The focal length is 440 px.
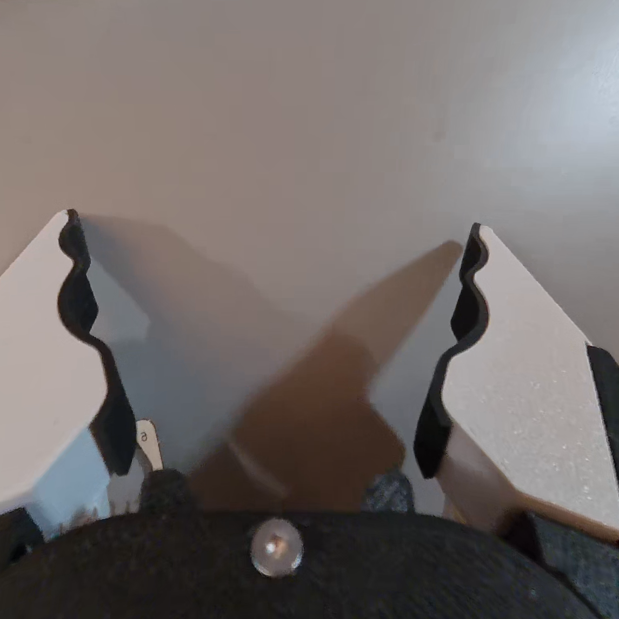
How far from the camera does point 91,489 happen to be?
0.069m

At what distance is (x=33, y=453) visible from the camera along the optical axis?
6.4 centimetres

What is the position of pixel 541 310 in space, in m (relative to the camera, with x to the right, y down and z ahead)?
(0.048, -0.001, 0.095)

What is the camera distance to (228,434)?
0.140 metres

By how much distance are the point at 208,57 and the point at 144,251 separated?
0.242 feet

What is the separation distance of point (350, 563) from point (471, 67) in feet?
0.543

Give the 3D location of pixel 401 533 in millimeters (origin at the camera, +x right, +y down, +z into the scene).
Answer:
(10, 26, 56)

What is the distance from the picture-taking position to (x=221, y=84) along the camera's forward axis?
144mm

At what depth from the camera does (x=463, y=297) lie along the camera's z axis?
0.111 meters

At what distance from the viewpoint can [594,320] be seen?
0.512 ft

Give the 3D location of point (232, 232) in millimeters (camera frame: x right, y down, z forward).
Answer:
(-27, -27, 142)

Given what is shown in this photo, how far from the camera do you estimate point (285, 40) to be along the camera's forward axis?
0.147 meters

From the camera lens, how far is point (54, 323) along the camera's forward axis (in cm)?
8.4

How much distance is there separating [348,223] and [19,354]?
0.103m

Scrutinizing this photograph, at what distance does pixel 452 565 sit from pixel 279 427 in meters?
0.092

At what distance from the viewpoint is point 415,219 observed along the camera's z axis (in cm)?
15.0
